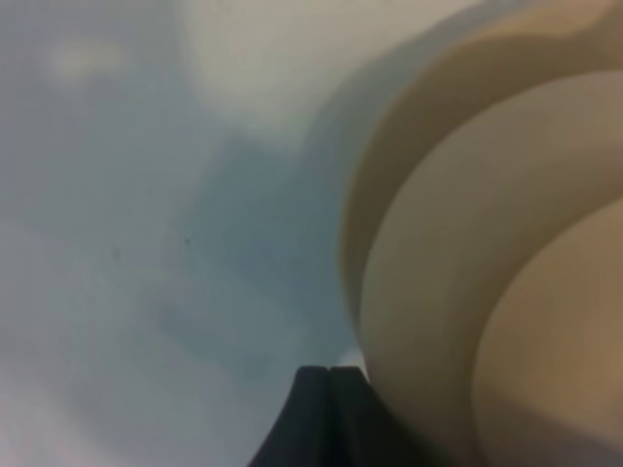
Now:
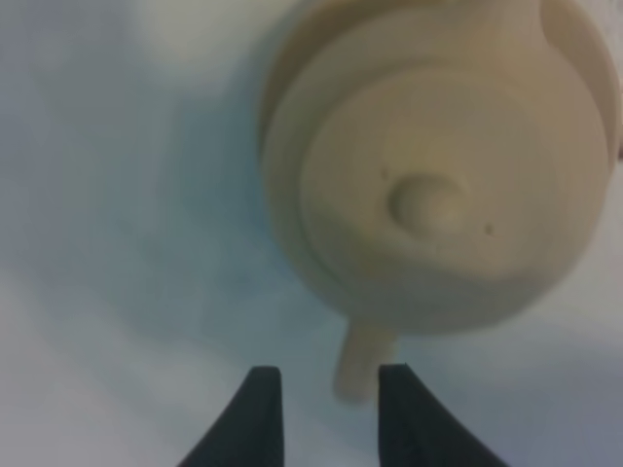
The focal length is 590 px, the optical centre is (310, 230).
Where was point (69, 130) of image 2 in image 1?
[57, 117]
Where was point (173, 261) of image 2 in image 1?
[148, 324]
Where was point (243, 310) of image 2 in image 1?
[224, 413]
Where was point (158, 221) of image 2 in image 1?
[143, 267]
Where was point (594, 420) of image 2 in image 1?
out of view
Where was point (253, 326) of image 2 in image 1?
[230, 436]
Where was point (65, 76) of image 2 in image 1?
[74, 43]
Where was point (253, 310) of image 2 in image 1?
[237, 416]
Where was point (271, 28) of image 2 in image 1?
[381, 61]
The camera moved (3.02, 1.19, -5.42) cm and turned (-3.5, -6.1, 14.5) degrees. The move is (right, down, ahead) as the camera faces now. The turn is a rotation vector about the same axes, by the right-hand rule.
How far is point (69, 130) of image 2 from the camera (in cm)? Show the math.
Match in image 1: (57, 117)
Lens distortion: small
With the camera's turn undone = (57, 117) rotated by (3.5, 6.1, -14.5) degrees = (102, 142)
Disparity in x = 102 - 69 = 33 px
Pixels from centre = 102 - 310 = -208 px
Depth = (focal length * move right - pixels from centre * move ahead) / disparity = (590 * 3.02 - (-208) * (-5.42)) / 33 = (1781.8 - 1127.36) / 33 = 654.44 / 33 = 19.8 cm
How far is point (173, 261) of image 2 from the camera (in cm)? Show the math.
Match in image 1: (148, 324)
Lens distortion: small
With the camera's turn undone = (148, 324) rotated by (3.5, 6.1, -14.5) degrees = (238, 315)
Disparity in x = 238 - 173 = 65 px
Pixels from centre = 238 - 310 = -72 px
Depth = (focal length * move right - pixels from centre * move ahead) / disparity = (590 * 3.02 - (-72) * (-5.42)) / 65 = (1781.8 - 390.24) / 65 = 1391.56 / 65 = 21.4 cm
